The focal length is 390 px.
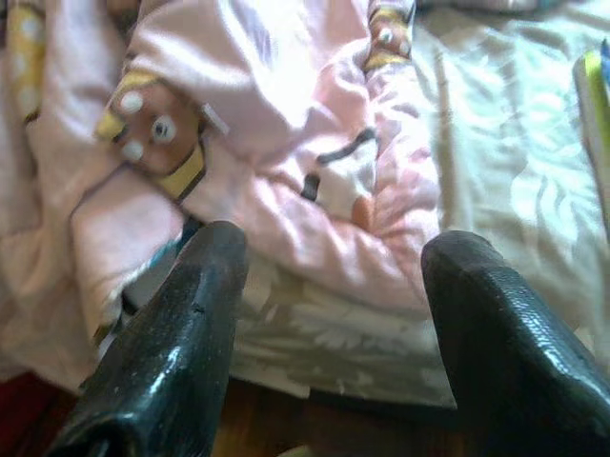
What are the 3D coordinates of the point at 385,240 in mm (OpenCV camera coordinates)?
(51, 7, 251)

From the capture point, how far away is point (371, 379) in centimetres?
35.7

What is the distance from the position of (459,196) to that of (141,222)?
21.1 cm

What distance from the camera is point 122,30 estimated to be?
220 mm

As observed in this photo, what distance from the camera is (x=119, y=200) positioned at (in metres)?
0.200

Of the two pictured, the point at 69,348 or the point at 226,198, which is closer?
the point at 226,198

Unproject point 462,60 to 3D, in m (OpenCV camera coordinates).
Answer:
(0.146, -0.159, 0.360)

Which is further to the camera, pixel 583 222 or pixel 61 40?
pixel 583 222

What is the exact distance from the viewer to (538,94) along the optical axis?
13.56 inches

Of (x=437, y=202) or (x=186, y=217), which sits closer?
(x=186, y=217)

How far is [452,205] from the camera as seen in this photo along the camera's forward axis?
0.901 feet

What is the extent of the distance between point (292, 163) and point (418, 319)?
0.133 m

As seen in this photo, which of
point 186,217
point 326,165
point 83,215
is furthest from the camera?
point 326,165

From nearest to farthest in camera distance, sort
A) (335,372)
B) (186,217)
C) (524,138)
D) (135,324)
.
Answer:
(135,324), (186,217), (524,138), (335,372)

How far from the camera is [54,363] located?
0.306 m

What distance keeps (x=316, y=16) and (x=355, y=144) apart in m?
0.126

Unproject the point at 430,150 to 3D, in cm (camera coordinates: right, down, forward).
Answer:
(9.0, -5.8, 28.1)

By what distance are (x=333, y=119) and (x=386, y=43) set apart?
0.109 metres

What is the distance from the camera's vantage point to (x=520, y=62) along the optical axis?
0.364 metres

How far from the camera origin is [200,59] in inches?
8.07

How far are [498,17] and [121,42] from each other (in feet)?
1.198

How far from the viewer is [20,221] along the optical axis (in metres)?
0.216

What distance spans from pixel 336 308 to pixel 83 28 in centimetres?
22.5
